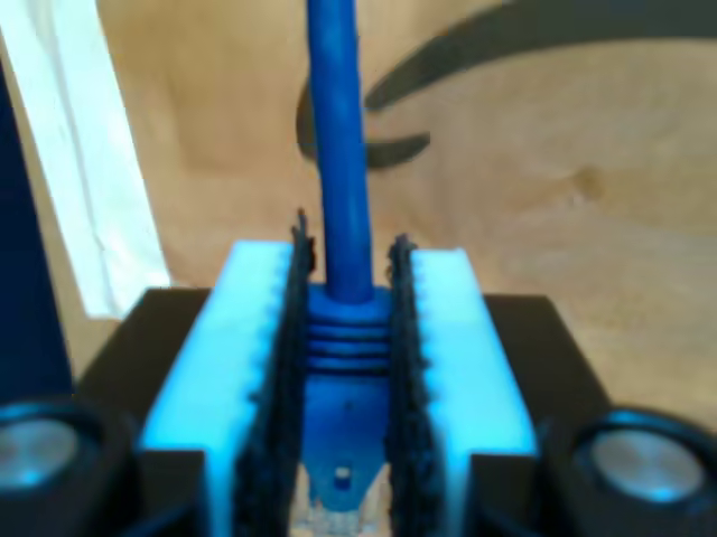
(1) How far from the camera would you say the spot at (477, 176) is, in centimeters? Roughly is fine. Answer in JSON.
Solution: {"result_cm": 28}
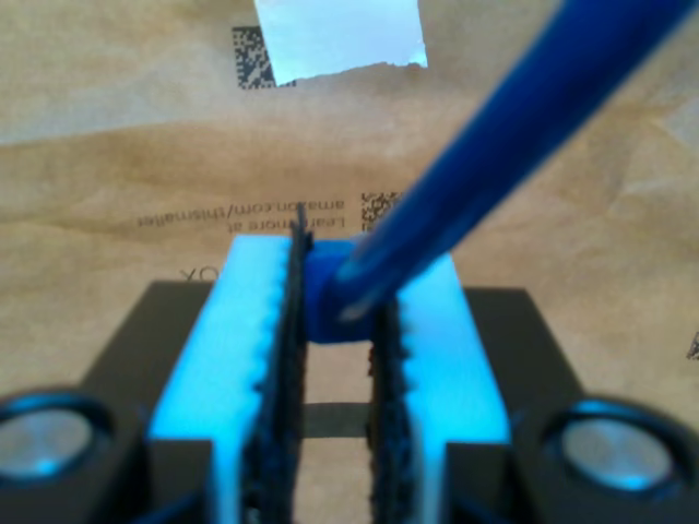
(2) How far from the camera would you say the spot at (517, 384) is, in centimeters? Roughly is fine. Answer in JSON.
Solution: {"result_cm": 7}
